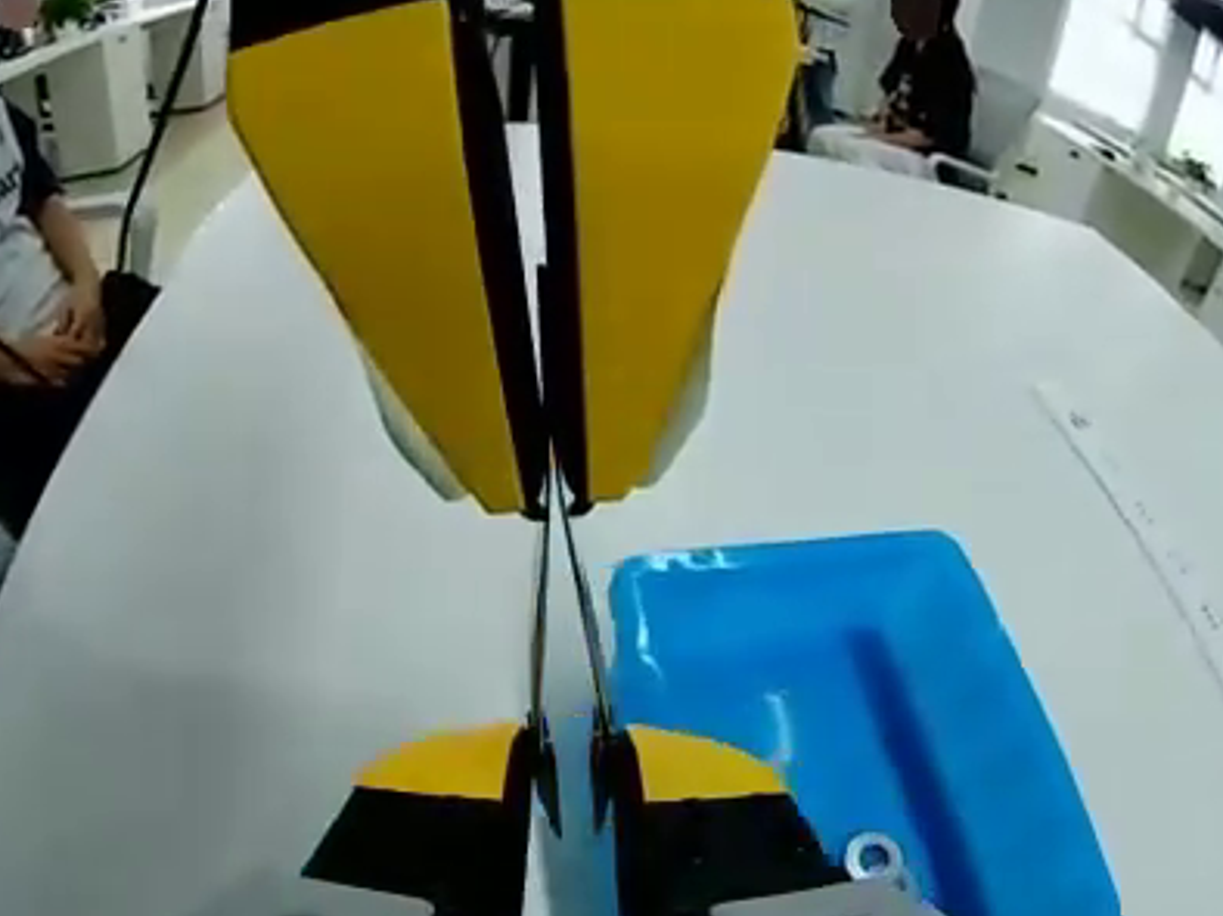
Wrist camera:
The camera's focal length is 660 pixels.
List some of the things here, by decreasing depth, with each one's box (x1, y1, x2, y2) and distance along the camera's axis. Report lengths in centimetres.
1. white cabinet: [996, 118, 1108, 220]; 236.8 cm
2. gray mesh chair: [931, 68, 1040, 196]; 169.2 cm
3. small metal ring: [844, 832, 909, 888]; 15.9 cm

